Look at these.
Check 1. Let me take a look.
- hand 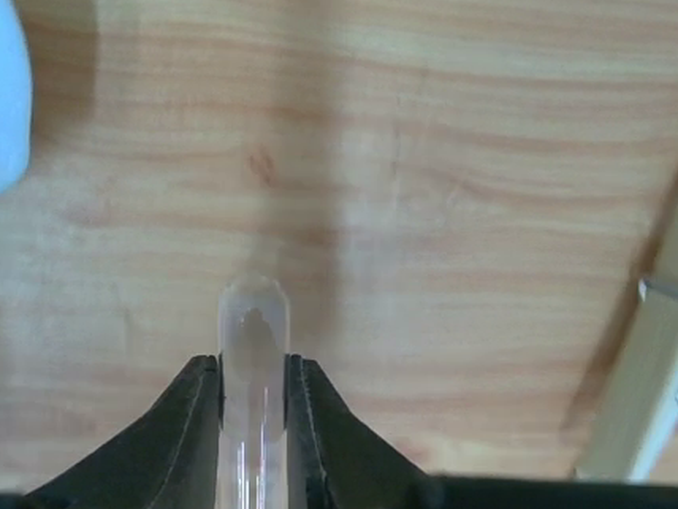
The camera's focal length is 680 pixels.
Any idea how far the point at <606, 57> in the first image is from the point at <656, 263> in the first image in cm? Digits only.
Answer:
4.7
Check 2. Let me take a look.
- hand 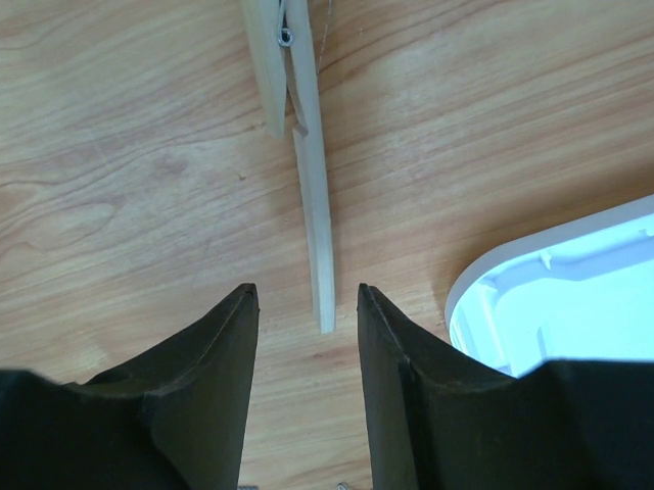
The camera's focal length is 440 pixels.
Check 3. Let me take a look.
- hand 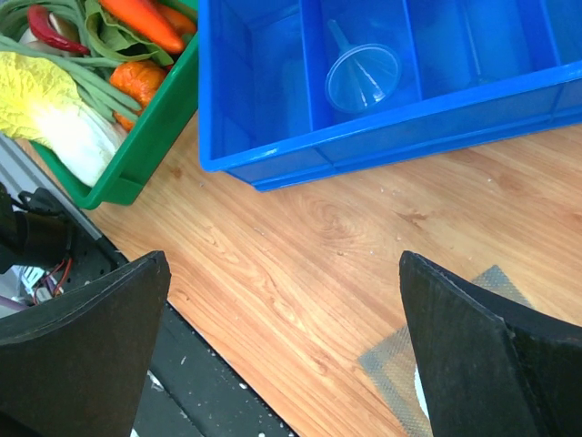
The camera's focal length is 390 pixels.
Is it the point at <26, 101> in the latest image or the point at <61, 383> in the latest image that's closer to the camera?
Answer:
point at <61, 383> in the latest image
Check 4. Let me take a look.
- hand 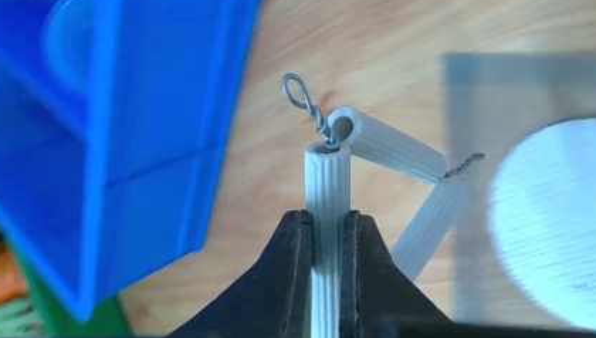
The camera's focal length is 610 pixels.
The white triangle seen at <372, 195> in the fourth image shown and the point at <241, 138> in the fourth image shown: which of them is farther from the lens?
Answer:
point at <241, 138> in the fourth image shown
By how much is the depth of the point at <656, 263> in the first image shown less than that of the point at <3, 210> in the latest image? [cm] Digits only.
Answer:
20.7
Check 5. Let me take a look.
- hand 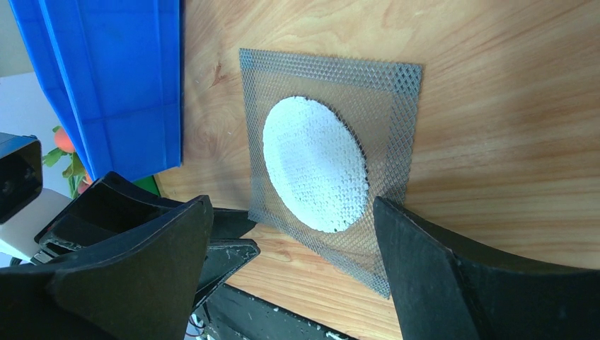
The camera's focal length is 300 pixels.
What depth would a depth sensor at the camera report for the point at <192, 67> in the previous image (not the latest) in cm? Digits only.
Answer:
28.4
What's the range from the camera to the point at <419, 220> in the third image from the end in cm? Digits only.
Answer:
31.8
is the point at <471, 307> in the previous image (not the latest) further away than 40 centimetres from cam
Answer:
Nope.
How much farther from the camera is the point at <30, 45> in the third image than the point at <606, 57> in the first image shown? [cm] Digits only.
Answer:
34.8
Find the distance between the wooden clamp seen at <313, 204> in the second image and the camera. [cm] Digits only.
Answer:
15.9
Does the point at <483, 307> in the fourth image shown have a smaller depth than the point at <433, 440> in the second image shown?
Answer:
Nope.
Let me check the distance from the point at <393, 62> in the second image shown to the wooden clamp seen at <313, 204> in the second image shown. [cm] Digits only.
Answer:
5.4
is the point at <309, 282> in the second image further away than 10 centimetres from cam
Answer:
Yep.
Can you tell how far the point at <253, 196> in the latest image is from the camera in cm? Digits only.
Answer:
24.4
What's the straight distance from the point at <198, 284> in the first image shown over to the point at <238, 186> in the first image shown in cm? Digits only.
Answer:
2.5
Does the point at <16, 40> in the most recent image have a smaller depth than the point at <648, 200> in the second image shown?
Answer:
Nope.
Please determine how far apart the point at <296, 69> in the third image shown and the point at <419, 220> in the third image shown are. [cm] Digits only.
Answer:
19.6
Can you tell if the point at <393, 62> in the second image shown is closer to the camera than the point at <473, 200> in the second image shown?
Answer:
Yep.
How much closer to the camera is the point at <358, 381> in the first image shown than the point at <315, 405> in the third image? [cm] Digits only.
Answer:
15.7
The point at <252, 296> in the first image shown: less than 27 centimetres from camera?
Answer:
Yep.
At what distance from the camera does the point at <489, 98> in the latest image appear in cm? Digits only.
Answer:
10.2
